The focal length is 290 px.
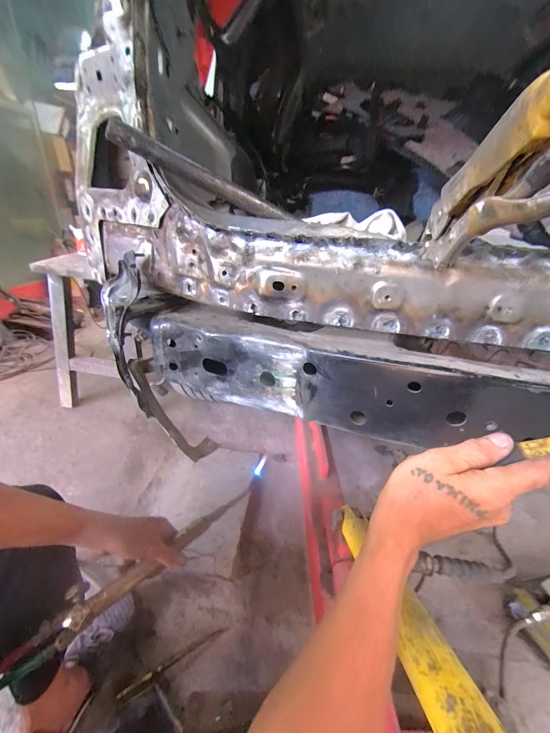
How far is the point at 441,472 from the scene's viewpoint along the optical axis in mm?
239

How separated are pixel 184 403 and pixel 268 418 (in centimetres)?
42.2

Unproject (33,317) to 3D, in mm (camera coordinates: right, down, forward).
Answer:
(-1402, -286, 1702)

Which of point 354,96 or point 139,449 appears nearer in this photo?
point 139,449

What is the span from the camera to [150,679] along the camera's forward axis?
0.582m

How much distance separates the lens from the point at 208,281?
0.405 meters

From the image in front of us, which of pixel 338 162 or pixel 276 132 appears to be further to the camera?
pixel 276 132

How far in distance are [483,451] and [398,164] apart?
63.04 inches

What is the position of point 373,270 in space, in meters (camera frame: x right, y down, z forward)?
(0.109, -0.107, 0.325)

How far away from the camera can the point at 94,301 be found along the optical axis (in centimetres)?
202.5

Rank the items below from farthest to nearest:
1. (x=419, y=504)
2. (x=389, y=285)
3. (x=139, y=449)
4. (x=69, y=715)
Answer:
(x=139, y=449)
(x=69, y=715)
(x=389, y=285)
(x=419, y=504)

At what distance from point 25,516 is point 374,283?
0.506 m

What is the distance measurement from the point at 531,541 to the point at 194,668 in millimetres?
987

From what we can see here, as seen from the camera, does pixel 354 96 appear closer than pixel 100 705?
No

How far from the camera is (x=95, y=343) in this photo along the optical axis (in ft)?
5.688

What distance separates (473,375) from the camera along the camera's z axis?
0.302 m

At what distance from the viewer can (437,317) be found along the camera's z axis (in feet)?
1.089

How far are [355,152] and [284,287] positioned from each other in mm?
1471

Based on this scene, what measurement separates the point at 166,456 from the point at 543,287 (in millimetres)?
1132

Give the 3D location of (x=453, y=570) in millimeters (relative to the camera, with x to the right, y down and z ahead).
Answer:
(296, 339, 487)

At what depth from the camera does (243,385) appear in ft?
1.373

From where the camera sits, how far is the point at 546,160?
0.405ft

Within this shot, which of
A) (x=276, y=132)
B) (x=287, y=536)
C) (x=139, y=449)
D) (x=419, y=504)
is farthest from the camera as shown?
(x=276, y=132)
